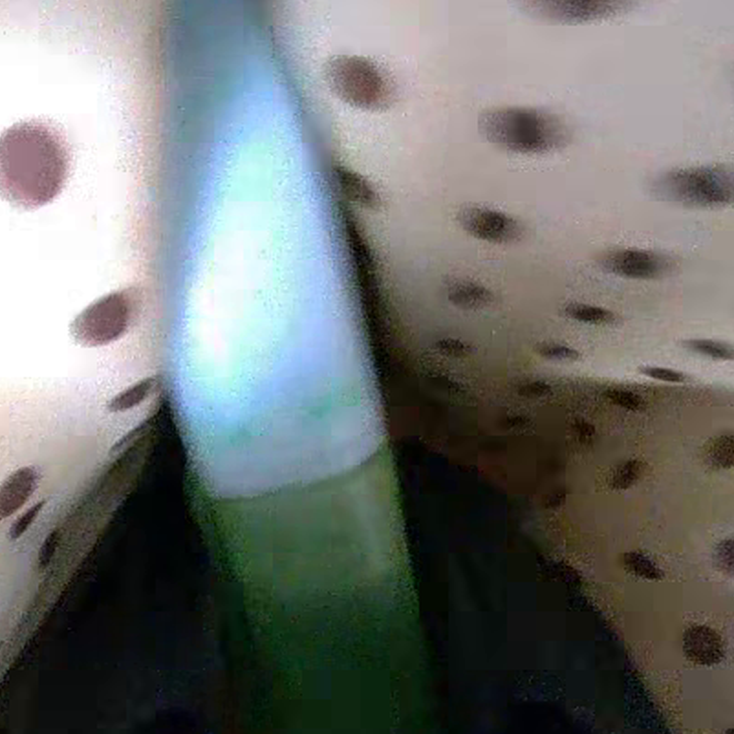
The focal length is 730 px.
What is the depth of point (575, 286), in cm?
6.2
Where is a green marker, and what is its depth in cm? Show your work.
Pixel: (301, 573)
Edge pixels: (174, 405), (375, 365)
Span in pixels = √((375 - 174)² + (405 - 365)²) = 205 px
Physical span ≈ 1.7 cm
Depth = focal length × physical span / span in pixels = 730 × 1.7 / 205 = 6.1 cm
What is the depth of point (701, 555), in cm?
7.1
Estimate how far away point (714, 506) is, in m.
0.070
